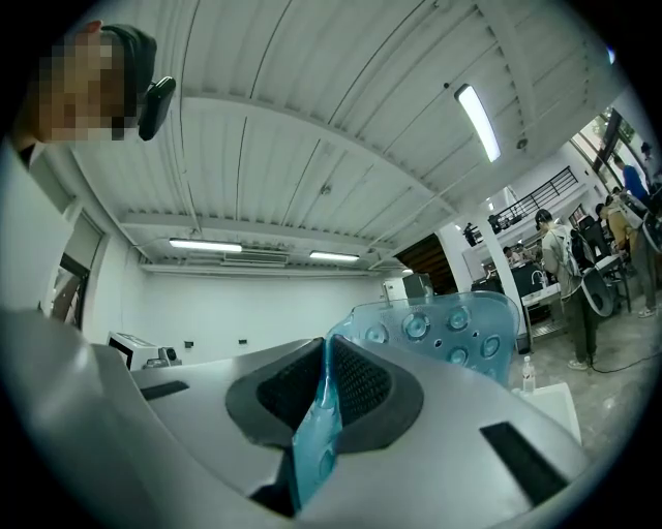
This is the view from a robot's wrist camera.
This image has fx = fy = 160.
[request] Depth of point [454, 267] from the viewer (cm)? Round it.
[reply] 273 cm
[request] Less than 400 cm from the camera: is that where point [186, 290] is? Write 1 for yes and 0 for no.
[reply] 1
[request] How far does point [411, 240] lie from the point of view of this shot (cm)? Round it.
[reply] 343 cm
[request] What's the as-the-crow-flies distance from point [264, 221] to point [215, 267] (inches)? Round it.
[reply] 60 in
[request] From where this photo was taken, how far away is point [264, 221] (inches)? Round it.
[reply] 92 in
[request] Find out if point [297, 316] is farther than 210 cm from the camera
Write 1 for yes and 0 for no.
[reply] 1
